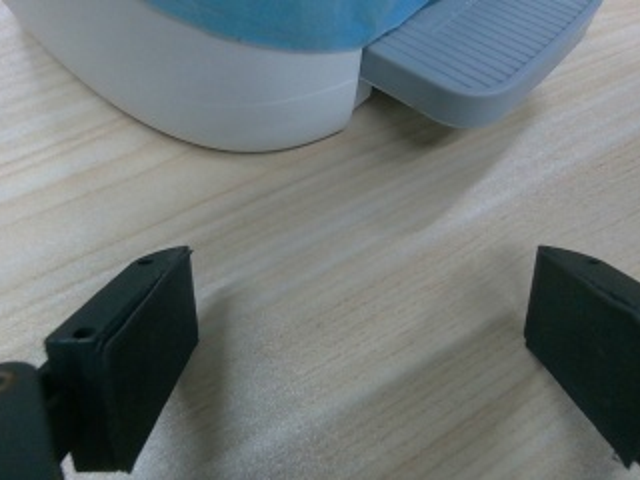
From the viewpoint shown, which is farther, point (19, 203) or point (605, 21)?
point (605, 21)

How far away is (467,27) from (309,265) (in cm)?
7.7

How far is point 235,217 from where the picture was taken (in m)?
0.12

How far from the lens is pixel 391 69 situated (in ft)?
0.36

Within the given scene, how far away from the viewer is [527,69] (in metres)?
0.11

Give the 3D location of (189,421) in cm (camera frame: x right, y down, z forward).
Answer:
(-2.9, 4.1, 9.8)

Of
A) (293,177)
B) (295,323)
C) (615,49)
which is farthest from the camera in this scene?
(615,49)

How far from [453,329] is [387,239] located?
0.098 ft

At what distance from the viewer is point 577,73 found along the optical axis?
0.16 meters

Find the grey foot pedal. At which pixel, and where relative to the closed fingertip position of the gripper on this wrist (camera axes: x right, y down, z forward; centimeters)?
[479,53], offset (2.9, -5.6, -0.2)

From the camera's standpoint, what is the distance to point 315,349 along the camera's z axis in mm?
106

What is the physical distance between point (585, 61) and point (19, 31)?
213mm

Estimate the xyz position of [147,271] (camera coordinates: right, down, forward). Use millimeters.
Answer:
(-31, 6, 79)

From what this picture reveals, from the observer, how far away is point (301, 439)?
96mm

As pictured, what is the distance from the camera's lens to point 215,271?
4.57 inches

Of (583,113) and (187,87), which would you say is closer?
(187,87)

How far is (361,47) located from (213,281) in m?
0.07

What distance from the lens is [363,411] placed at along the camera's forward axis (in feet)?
0.33
